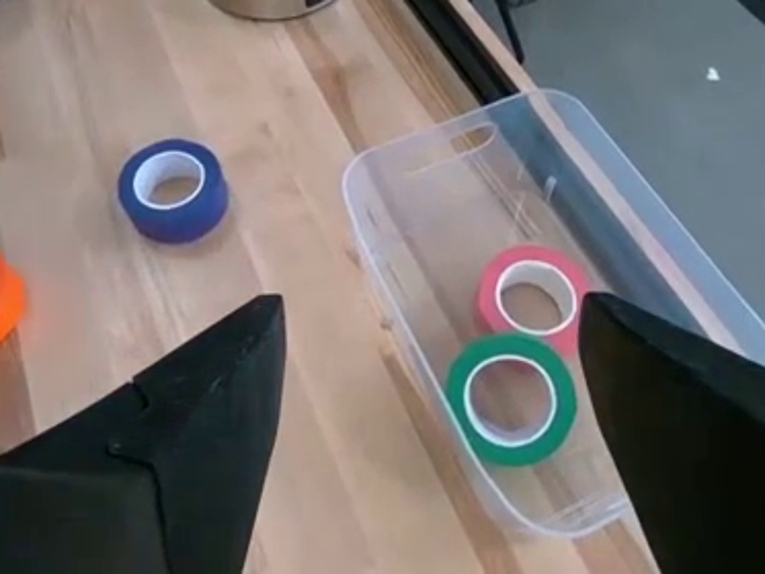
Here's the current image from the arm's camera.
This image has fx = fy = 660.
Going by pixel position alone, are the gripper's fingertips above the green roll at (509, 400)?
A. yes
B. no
A. yes
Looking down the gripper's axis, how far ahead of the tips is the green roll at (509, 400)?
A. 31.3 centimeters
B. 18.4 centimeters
B. 18.4 centimeters
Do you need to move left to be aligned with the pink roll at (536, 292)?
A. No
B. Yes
A. No
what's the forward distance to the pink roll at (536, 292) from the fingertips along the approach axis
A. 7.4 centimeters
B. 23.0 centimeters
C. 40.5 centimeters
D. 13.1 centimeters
B. 23.0 centimeters
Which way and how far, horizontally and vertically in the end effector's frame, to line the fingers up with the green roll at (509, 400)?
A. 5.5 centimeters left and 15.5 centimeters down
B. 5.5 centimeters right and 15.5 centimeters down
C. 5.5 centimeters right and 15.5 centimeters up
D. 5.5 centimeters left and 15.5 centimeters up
B. 5.5 centimeters right and 15.5 centimeters down
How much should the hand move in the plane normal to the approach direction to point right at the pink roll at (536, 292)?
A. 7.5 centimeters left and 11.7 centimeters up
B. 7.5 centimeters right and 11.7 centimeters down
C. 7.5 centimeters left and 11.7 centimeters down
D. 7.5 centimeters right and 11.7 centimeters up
B. 7.5 centimeters right and 11.7 centimeters down
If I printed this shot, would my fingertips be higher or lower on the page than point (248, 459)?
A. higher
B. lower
A. higher
